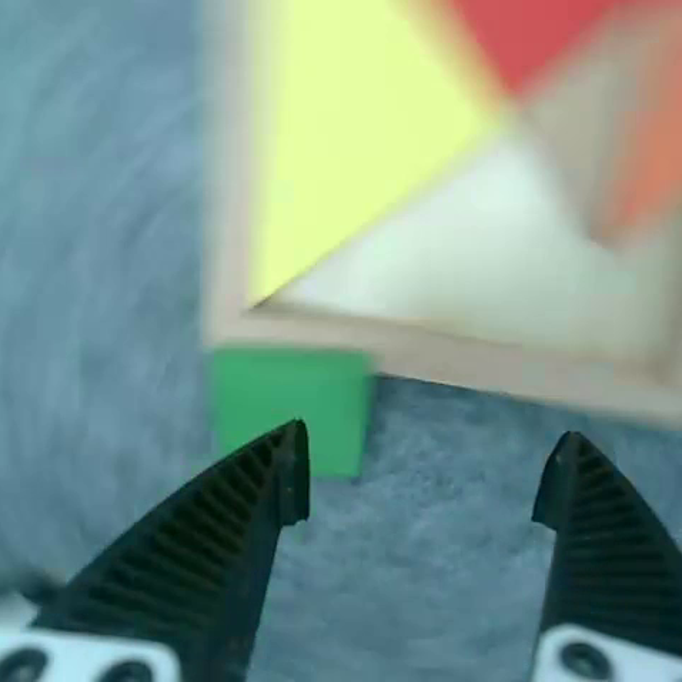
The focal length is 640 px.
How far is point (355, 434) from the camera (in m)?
0.156
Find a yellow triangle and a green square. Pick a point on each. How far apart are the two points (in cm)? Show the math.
Yellow triangle: at (340, 126), depth: about 14.3 cm
Green square: at (290, 404), depth: about 15.4 cm
Gap in the image plane: about 6.4 cm
Depth gap = 15.4 - 14.3 = 1.1 cm
Total distance = sqrt(gap in the image plane^2 + depth gap^2) = sqrt(6.4^2 + 1.1^2) = 6.5 cm
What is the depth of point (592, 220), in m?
0.151
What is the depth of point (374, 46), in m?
0.138
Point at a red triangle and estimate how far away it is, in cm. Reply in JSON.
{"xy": [540, 33], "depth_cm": 13.8}
